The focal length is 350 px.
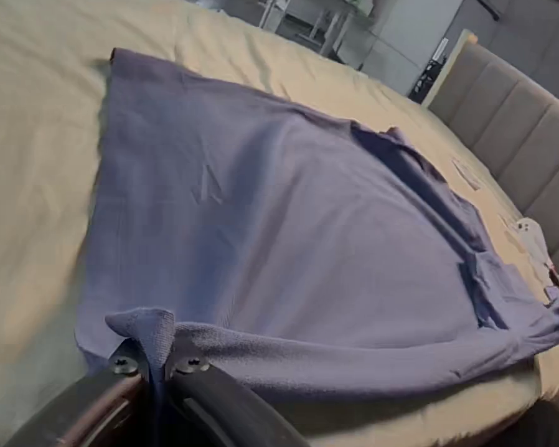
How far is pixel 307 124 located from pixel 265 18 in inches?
144.92

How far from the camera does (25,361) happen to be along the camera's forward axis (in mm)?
129

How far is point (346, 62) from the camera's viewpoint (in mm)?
4086

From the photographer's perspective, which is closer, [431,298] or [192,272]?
[192,272]

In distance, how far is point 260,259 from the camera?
258mm

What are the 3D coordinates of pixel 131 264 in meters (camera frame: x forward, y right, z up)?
(0.199, -0.088, -0.026)

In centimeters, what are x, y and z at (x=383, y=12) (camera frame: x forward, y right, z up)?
(346.1, 132.1, 222.3)

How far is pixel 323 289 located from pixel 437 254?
228 mm

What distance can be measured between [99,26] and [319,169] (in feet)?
1.334

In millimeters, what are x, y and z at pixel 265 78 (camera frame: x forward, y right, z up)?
(608, -15, 258)

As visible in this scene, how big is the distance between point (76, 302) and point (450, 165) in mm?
926

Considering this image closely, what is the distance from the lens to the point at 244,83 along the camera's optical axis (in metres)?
0.531

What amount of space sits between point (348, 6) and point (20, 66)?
3589 mm

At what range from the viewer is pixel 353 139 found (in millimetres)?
553

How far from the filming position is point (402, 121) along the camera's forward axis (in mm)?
945

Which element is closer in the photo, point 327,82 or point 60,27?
point 60,27

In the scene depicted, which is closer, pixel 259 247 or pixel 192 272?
pixel 192 272

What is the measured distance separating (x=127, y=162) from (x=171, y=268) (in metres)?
0.103

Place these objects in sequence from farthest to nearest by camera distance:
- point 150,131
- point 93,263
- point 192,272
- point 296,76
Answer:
point 296,76 → point 150,131 → point 192,272 → point 93,263

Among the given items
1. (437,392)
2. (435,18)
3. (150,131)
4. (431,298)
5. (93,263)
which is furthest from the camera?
(435,18)

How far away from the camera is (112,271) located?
0.621 feet

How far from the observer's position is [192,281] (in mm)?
214

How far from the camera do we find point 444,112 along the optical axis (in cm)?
131.4
